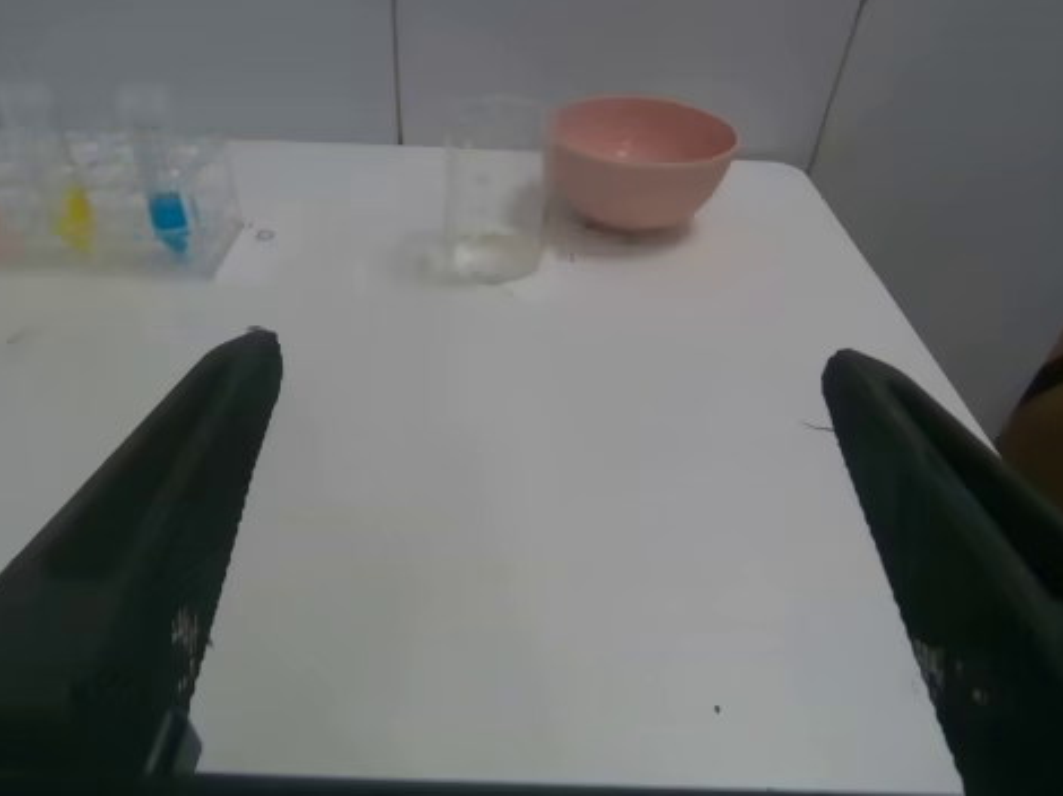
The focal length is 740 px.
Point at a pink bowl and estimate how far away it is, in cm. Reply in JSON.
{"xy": [618, 132], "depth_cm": 62.3}
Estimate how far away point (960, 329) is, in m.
0.842
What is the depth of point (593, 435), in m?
0.403
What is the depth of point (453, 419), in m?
0.410
